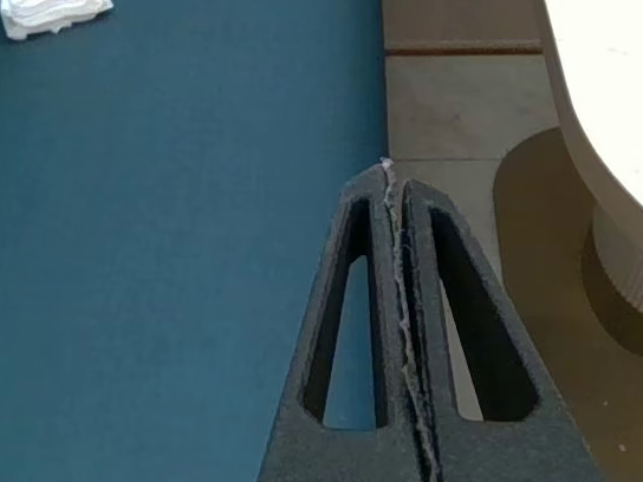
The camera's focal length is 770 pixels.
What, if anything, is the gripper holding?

The gripper does not appear to be holding anything.

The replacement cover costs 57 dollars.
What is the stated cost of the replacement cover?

The stated cost of the replacement cover is 57 dollars.

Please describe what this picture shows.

The picture shows a dark two-fingered gripper above a broad, flat blue surface, with a crumpled or folded white item at the upper left, and a pale-topped table with rounded edges standing on a brownish floor at the right.

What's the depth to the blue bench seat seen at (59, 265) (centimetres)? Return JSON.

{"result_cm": 70}

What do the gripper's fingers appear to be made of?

They appear to be made of a dark plastic or rubber-like material.

